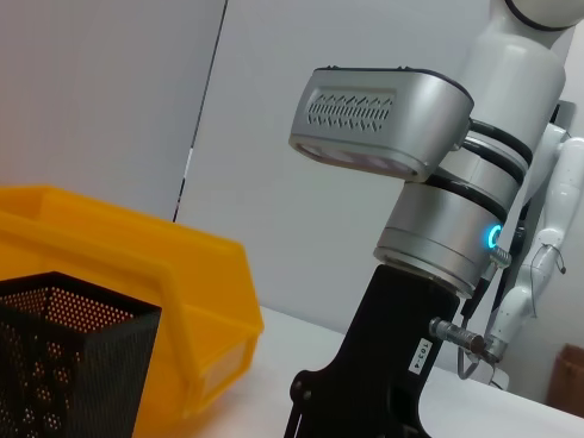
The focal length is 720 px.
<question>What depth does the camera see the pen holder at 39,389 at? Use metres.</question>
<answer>0.338 m.</answer>
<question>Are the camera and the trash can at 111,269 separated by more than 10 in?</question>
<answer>Yes.</answer>
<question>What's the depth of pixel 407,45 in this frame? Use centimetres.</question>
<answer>81.9 cm.</answer>
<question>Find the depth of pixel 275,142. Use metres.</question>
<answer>0.873 m.</answer>
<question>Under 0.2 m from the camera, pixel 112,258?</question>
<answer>No.</answer>
